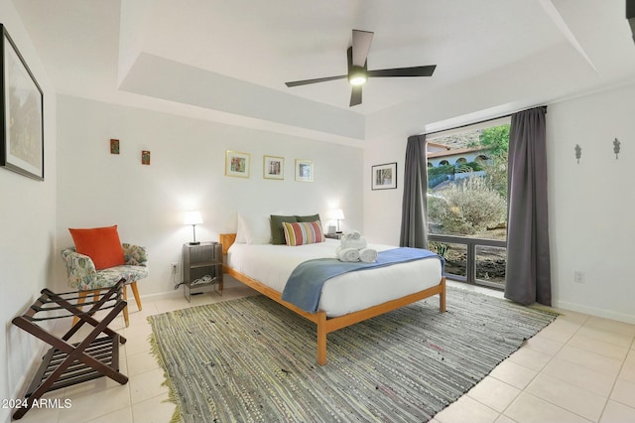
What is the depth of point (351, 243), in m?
2.725
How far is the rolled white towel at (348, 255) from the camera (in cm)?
252.3
